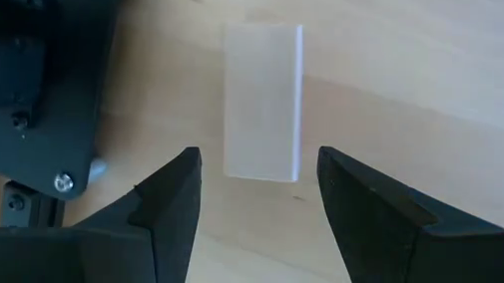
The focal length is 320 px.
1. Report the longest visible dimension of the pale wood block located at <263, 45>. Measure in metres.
Looks like 0.074 m.
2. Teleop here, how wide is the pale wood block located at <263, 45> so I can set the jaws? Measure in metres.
About 0.036 m, judging by the image.
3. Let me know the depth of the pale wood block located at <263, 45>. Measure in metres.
Estimated at 0.151 m.
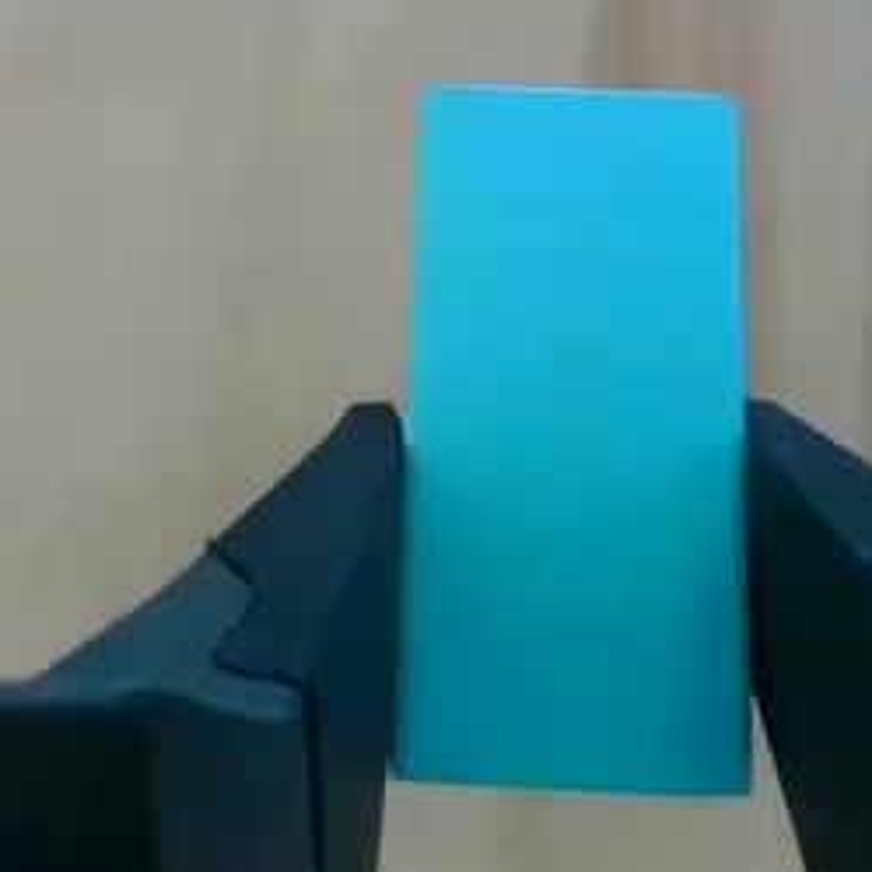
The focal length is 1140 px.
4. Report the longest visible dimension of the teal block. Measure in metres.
Looks like 0.060 m.
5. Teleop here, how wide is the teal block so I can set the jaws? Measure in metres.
About 0.029 m, judging by the image.
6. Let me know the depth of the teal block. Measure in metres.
Estimated at 0.101 m.
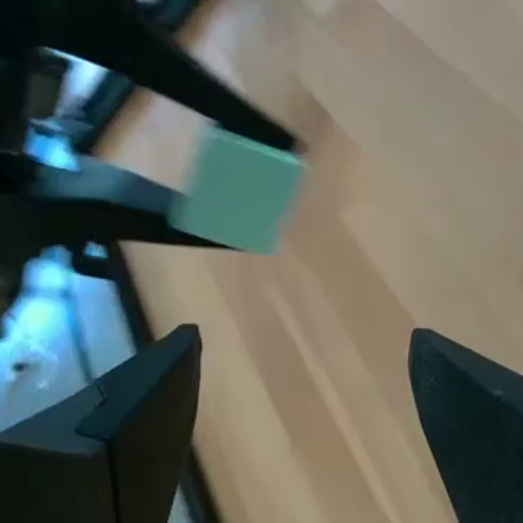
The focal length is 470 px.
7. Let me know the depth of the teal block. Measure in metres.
Estimated at 0.155 m.
